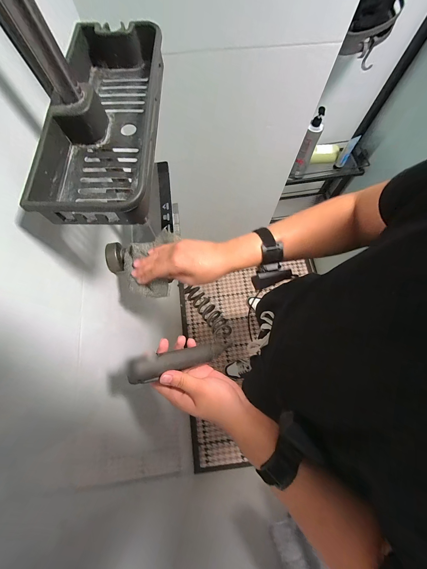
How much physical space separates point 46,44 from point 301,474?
55.2 cm

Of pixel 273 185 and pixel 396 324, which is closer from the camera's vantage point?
pixel 396 324

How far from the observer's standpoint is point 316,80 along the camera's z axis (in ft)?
2.043

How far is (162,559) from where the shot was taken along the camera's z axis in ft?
2.077

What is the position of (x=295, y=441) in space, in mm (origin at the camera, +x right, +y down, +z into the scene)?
(111, 213, 304)

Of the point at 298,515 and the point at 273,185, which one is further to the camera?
the point at 273,185

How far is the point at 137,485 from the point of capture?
1.082m

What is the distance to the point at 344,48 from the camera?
546 millimetres

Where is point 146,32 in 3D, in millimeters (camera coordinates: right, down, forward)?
(-87, -326, 291)

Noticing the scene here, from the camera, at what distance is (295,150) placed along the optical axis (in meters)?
0.873

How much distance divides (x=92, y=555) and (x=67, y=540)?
96mm

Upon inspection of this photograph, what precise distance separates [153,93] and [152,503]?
3.868 ft

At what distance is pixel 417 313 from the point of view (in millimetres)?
399

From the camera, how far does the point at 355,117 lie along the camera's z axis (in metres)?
1.027

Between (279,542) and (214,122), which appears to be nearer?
(279,542)

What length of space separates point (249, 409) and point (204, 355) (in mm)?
105

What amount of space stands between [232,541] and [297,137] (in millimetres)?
1395

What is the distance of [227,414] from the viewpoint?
315 millimetres

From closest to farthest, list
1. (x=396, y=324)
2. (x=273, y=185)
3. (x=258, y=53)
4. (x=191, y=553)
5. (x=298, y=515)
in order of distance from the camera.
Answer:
(x=298, y=515)
(x=396, y=324)
(x=258, y=53)
(x=191, y=553)
(x=273, y=185)

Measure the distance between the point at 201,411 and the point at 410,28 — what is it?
128.6cm

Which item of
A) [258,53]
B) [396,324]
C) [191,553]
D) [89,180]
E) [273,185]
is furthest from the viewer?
[273,185]

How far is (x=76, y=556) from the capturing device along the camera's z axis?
1.901 ft

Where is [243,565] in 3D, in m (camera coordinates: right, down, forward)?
(0.086, 0.821, 0.655)
